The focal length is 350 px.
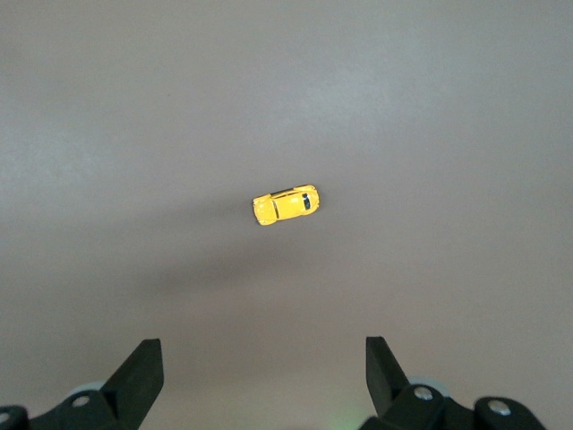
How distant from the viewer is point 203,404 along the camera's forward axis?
2.171 feet

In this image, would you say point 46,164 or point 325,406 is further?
point 325,406

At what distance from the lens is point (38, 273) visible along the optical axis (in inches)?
24.21

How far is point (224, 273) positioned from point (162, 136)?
9.94 inches

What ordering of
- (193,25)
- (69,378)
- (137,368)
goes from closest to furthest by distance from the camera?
(137,368) → (193,25) → (69,378)

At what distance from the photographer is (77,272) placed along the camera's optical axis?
0.613m

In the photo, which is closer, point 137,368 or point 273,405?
point 137,368

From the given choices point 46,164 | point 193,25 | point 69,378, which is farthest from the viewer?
point 69,378

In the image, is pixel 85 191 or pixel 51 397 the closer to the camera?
pixel 85 191

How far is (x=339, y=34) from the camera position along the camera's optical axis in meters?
0.527

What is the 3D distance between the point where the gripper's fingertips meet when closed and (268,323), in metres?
0.482

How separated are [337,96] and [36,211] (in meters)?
0.545

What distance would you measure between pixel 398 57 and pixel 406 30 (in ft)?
0.131

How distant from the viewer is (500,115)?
54.6 centimetres

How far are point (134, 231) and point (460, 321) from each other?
23.52 inches

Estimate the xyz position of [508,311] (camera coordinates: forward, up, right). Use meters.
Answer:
(0.613, -0.169, 0.394)

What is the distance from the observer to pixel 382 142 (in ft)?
1.834

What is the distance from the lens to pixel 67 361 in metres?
0.648

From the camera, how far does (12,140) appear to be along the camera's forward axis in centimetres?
56.8

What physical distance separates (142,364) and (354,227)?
490 millimetres

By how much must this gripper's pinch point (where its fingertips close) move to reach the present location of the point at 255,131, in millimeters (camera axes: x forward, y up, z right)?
(395, 197, -42)

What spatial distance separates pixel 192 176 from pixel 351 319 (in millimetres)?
373

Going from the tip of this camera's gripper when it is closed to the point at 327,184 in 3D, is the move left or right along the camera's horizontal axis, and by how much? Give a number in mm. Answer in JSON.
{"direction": "right", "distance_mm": 75}

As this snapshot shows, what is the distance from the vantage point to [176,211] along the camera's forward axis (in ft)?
1.927

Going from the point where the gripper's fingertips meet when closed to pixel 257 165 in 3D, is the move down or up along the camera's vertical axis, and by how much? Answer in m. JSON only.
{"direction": "up", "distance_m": 0.144}

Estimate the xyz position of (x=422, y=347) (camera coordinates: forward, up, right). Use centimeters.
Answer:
(63.0, -23.9, 24.4)

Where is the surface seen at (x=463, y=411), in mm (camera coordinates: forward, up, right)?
(104, -59, 53)
